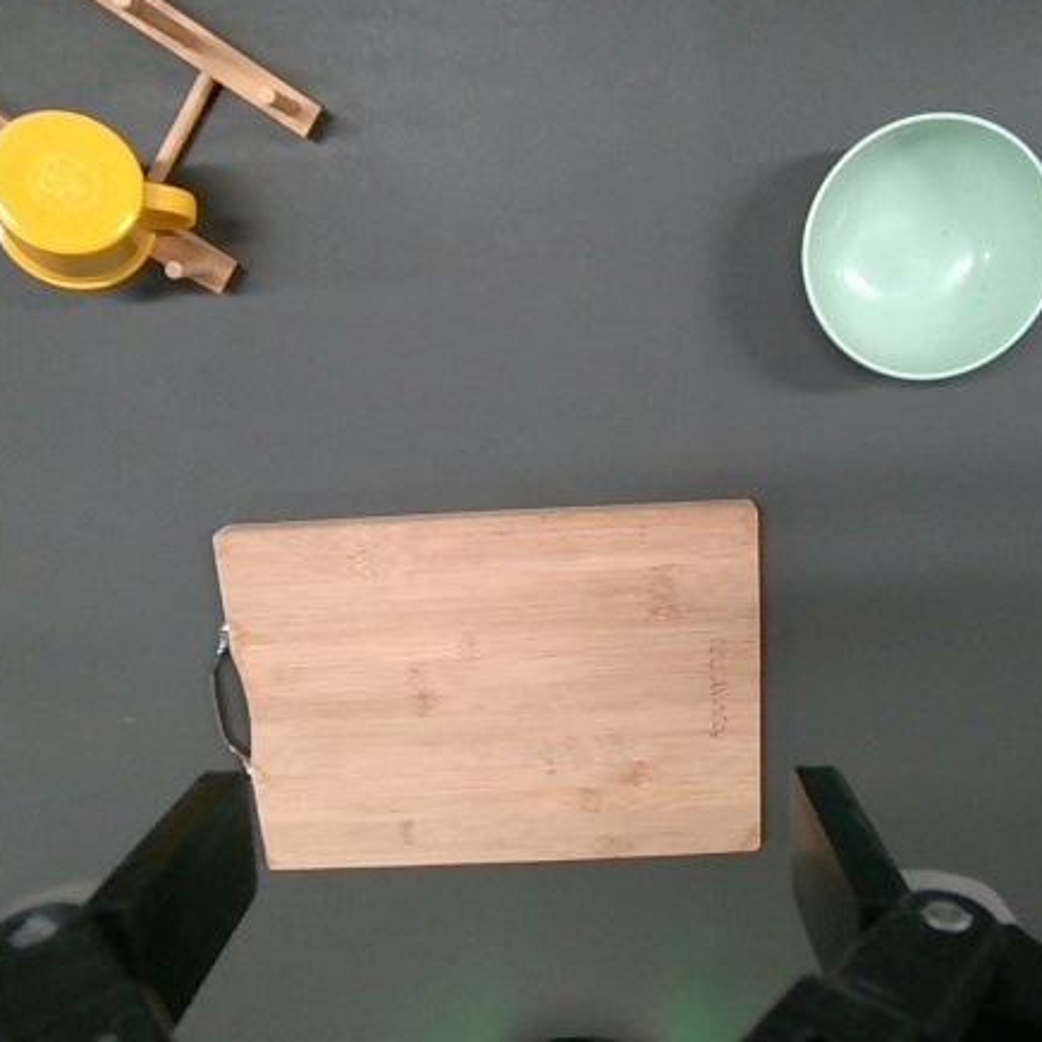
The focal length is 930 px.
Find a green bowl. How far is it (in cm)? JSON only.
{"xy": [935, 230], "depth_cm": 51.2}
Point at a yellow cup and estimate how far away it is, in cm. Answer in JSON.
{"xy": [80, 216], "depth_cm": 42.8}
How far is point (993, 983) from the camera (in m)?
0.096
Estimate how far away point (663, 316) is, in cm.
54.0
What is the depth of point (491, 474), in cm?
56.4
